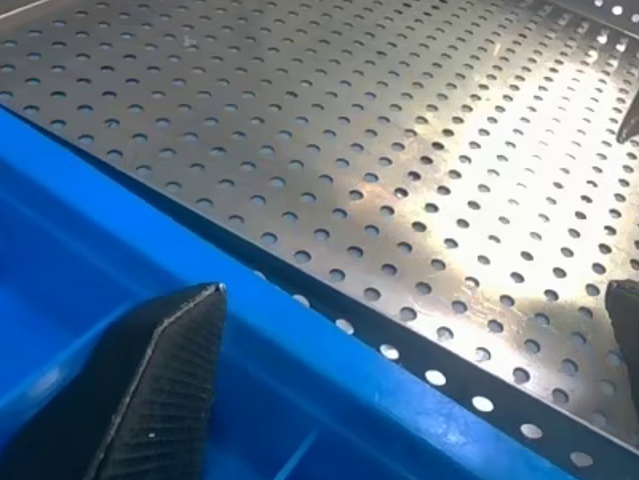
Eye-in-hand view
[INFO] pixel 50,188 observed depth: 15.0cm.
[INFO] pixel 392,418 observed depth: 12.2cm.
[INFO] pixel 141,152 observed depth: 26.0cm.
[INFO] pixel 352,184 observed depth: 27.1cm.
